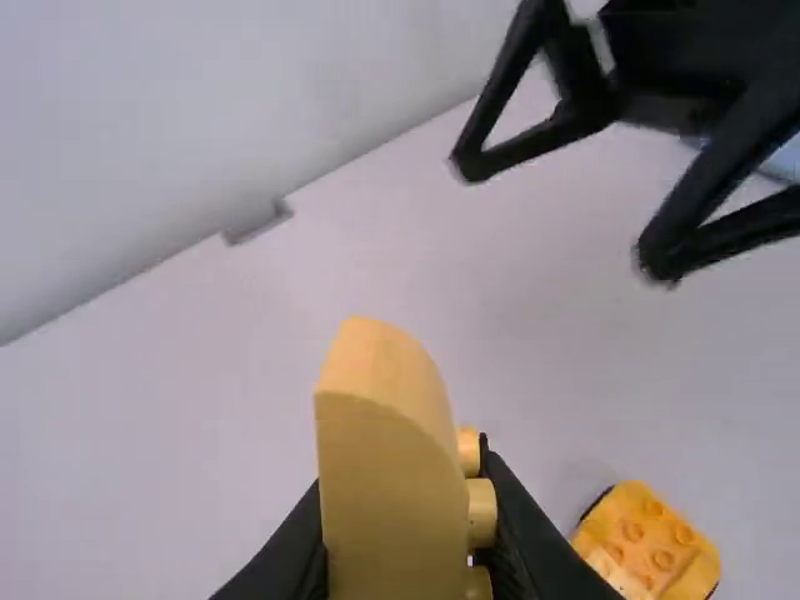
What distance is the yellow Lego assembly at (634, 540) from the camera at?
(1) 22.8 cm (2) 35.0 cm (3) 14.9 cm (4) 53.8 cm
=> 1
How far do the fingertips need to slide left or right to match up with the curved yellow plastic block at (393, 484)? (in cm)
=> left 0.3 cm
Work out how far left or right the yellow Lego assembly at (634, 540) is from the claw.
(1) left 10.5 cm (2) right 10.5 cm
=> 2
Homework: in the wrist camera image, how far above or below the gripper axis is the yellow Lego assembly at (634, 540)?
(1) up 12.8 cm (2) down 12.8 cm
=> 2
